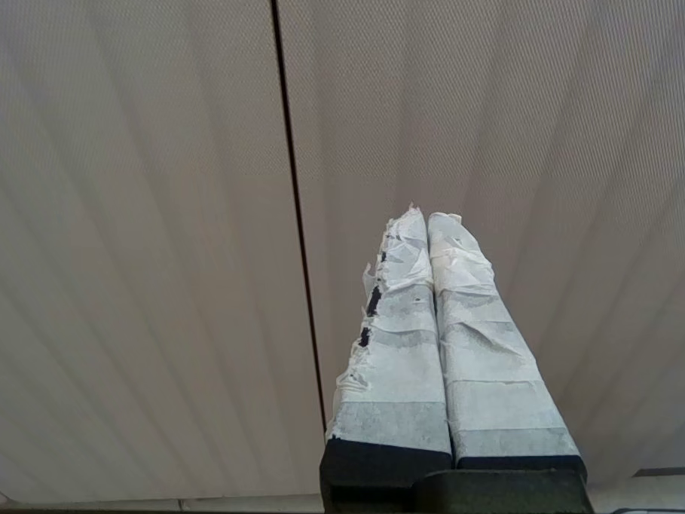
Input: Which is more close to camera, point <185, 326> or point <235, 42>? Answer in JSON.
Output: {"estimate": "point <235, 42>"}
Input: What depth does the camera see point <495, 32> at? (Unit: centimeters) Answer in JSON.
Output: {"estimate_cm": 22.3}
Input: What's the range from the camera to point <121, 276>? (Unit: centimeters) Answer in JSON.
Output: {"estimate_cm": 33.0}
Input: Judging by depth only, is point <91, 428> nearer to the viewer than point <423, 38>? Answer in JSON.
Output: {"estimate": false}
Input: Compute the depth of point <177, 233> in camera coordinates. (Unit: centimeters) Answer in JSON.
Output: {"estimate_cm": 30.6}
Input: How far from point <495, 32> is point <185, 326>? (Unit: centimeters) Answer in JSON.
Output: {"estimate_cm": 28.3}
